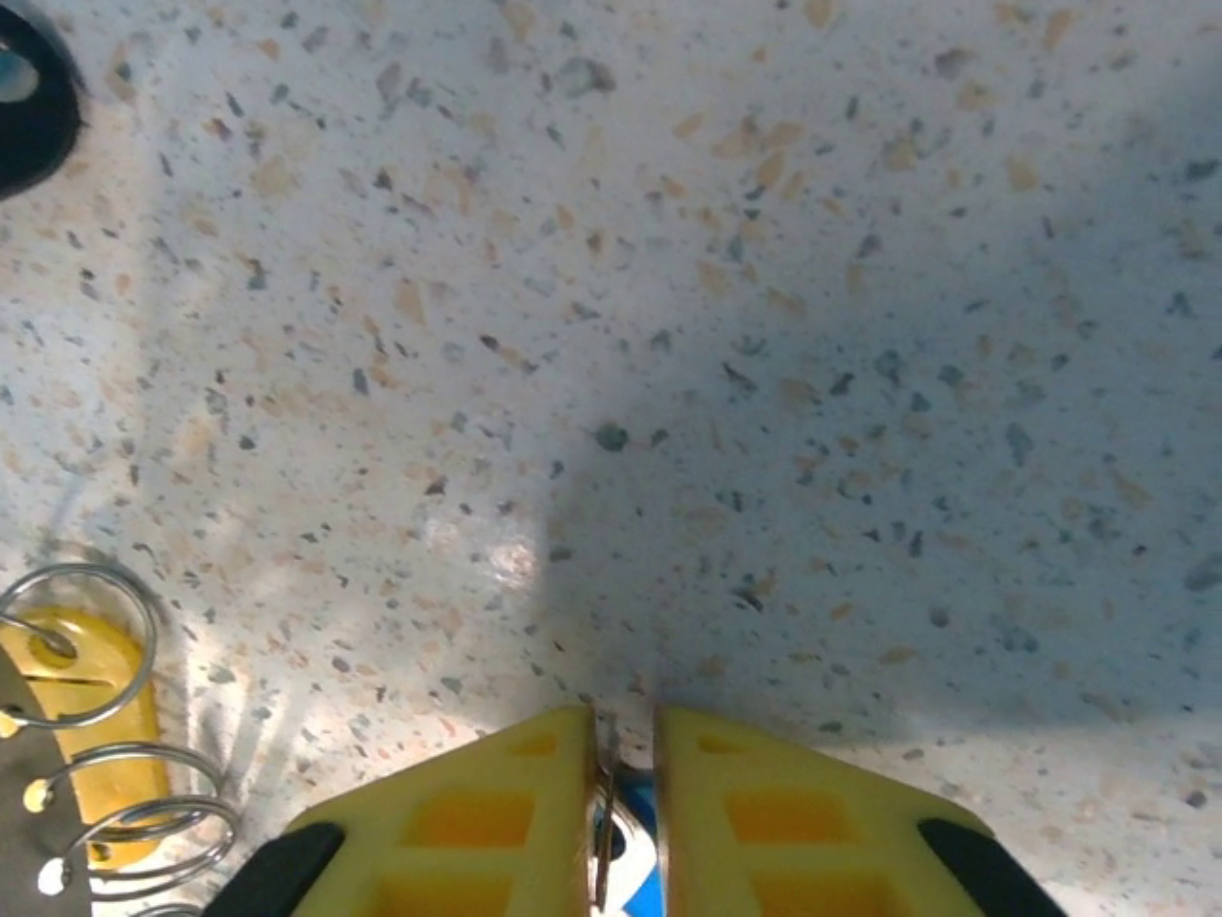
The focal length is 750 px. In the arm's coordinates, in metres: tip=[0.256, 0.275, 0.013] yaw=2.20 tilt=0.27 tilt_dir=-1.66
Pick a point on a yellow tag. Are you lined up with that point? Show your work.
Yellow tag: at (79, 679)
Where the gripper would land: (629, 729)
Offset right in the image ≈ -0.082 m
Offset up in the image ≈ 0.000 m
Image right, in the arm's axes = (cos(yaw), sin(yaw)) = (cos(2.20), sin(2.20)) = (-0.589, 0.808)
Image up, in the arm's axes = (-sin(yaw), cos(yaw)) = (-0.808, -0.589)
Move = offset right × image right + offset up × image up = -0.082 × (-0.589, 0.808) + 0.000 × (-0.808, -0.589) = (0.048, -0.066) m
New position = tip + move = (0.256, 0.275) + (0.048, -0.066) = (0.304, 0.209) m
Distance to move = √(0.048² + (-0.066)²) = 0.082 m
Lined up (within 0.02 m)? 0.082 ≥ 0.02, so no
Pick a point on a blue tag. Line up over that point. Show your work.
Blue tag: at (631, 843)
Where the gripper would land: (629, 729)
Offset right in the image ≈ 0.000 m
Offset up in the image ≈ -0.017 m
Image right, in the arm's axes = (cos(yaw), sin(yaw)) = (cos(2.20), sin(2.20)) = (-0.589, 0.808)
Image up, in the arm's axes = (-sin(yaw), cos(yaw)) = (-0.808, -0.589)
Move = offset right × image right + offset up × image up = 0.000 × (-0.589, 0.808) + (-0.017) × (-0.808, -0.589) = (0.014, 0.010) m
New position = tip + move = (0.256, 0.275) + (0.014, 0.010) = (0.270, 0.285) m
Distance to move = √(0.014² + 0.010²) = 0.017 m
Already lined up (within 0.02 m)? 0.017 < 0.02, so yes
